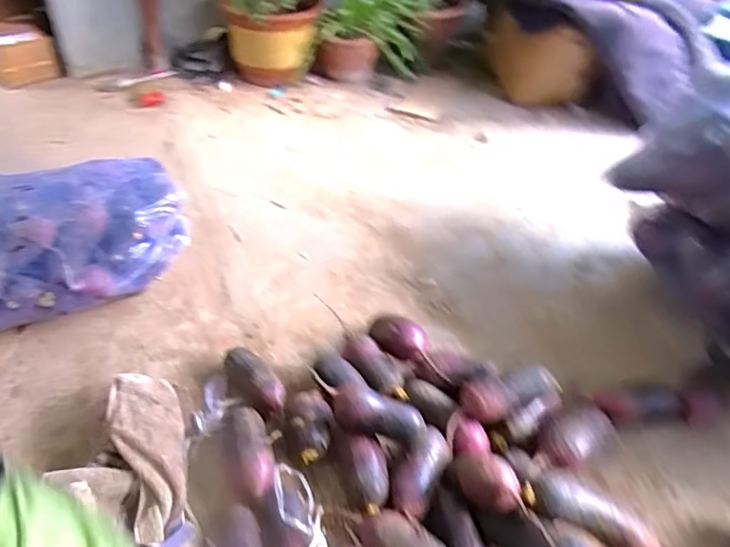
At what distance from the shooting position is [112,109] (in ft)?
5.08

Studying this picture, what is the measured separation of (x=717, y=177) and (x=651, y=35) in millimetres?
740

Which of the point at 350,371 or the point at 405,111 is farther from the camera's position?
the point at 405,111

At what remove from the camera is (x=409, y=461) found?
2.424 ft

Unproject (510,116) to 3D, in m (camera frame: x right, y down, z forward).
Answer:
(0.378, -0.425, 1.564)

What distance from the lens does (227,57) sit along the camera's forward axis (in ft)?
5.42

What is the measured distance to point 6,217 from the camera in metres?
0.81

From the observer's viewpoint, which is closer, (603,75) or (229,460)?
(229,460)

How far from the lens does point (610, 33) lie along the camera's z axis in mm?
1480

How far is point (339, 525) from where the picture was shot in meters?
0.70

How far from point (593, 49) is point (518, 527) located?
1271mm

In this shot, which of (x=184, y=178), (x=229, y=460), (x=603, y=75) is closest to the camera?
(x=229, y=460)

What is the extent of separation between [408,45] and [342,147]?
0.41m

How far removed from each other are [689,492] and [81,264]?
95.0 cm

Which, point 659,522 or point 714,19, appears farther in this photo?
point 714,19

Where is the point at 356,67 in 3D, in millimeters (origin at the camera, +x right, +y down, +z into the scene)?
(-35, -625, 1653)

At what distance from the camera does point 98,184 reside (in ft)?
2.84

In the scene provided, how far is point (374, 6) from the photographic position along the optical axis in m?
1.53

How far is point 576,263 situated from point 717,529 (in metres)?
0.51

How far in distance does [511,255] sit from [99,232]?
0.82 meters

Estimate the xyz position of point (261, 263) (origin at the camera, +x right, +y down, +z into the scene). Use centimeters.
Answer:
(-21.3, -2.0, 107.6)

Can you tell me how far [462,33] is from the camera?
1.86 meters

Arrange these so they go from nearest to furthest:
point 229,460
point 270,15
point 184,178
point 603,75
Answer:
point 229,460 → point 184,178 → point 270,15 → point 603,75
